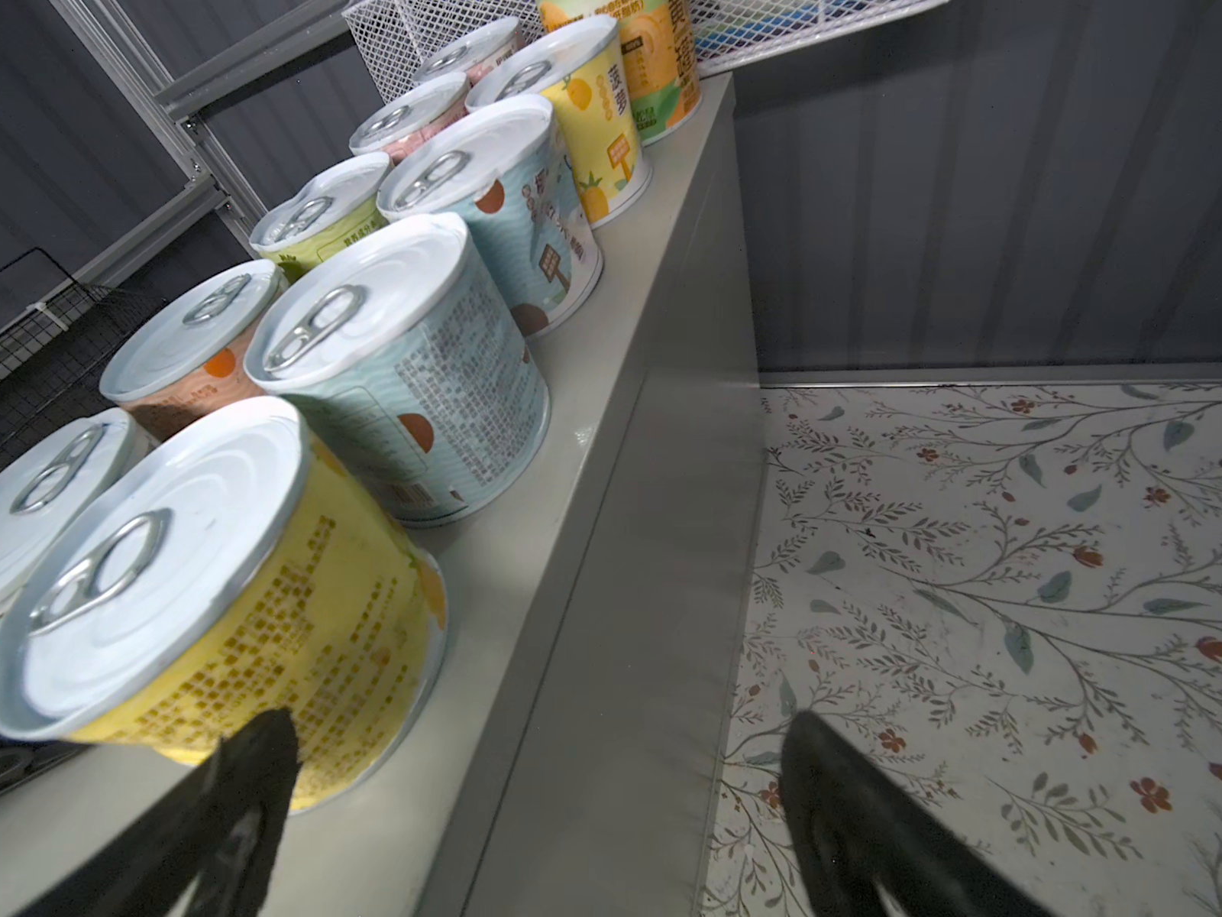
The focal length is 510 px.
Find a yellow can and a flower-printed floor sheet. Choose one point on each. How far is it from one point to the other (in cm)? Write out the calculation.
Yellow can: pixel (236, 590), depth ≈ 8.9 cm
Flower-printed floor sheet: pixel (1025, 597), depth ≈ 38.7 cm
Difference in the image plane ≈ 42.9 cm
Depth difference = 38.7 - 8.9 = 29.8 cm
Straight-line distance = √(difference in the image plane² + depth difference²) = √(42.9² + 29.8²) = 52.2 cm
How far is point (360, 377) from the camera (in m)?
0.128
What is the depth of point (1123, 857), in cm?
29.5
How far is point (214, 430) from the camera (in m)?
0.133
